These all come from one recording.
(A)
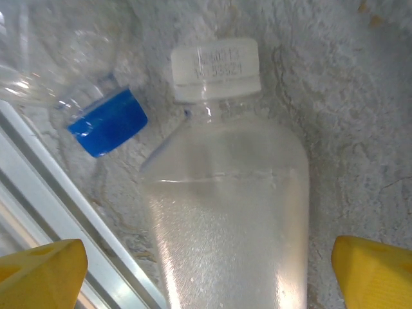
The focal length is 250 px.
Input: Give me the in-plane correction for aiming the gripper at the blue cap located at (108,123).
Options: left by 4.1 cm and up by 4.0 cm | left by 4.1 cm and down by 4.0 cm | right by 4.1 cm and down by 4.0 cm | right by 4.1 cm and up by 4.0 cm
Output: left by 4.1 cm and up by 4.0 cm
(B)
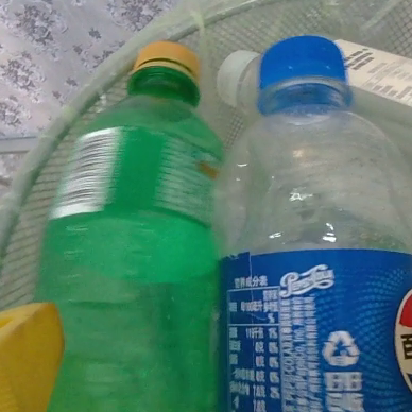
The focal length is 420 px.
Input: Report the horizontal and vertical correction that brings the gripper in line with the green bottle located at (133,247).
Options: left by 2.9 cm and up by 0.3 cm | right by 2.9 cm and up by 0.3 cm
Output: left by 2.9 cm and up by 0.3 cm
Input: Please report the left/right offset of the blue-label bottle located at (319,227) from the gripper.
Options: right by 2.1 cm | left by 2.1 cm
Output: right by 2.1 cm
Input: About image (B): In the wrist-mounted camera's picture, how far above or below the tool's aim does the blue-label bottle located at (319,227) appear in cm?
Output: Up by 1.1 cm.
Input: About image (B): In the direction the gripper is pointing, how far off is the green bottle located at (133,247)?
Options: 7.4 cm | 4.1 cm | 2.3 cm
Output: 2.3 cm
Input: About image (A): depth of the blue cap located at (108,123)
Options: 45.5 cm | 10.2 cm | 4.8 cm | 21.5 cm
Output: 10.2 cm
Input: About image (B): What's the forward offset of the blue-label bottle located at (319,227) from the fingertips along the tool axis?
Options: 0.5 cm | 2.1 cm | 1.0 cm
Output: 2.1 cm
